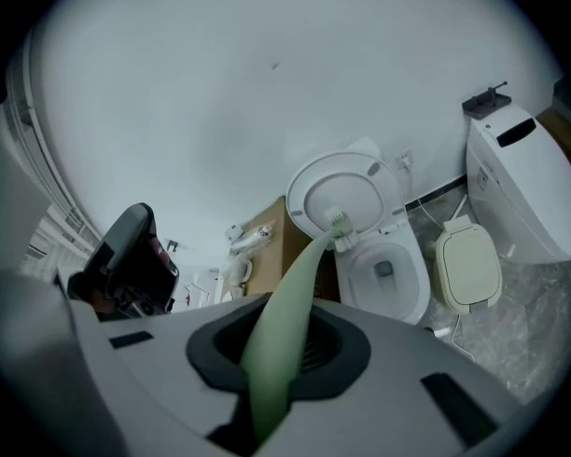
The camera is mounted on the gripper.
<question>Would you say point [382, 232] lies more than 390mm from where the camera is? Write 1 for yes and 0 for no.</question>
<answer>1</answer>
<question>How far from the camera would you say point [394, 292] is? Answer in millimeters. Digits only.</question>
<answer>522</answer>
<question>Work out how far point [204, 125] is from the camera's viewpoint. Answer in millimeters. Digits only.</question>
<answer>425</answer>
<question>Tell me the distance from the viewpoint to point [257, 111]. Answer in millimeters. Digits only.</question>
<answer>397</answer>
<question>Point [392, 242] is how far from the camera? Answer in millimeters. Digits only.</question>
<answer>490</answer>
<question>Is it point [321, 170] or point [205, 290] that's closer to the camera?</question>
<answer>point [321, 170]</answer>
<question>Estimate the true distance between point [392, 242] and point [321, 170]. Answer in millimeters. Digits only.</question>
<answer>423</answer>
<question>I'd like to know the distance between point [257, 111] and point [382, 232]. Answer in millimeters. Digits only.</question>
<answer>655</answer>
